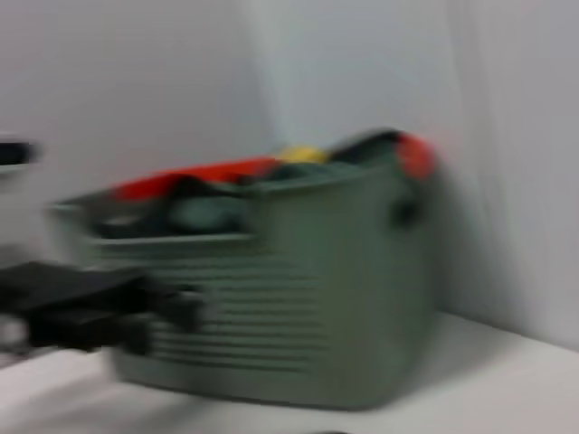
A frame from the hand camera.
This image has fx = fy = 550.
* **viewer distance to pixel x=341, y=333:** 437 mm
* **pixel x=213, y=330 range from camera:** 476 mm
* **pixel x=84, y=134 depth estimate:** 700 mm
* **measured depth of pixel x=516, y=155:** 476 mm
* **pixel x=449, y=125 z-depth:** 527 mm
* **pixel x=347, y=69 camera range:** 624 mm
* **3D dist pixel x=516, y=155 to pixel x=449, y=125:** 76 mm
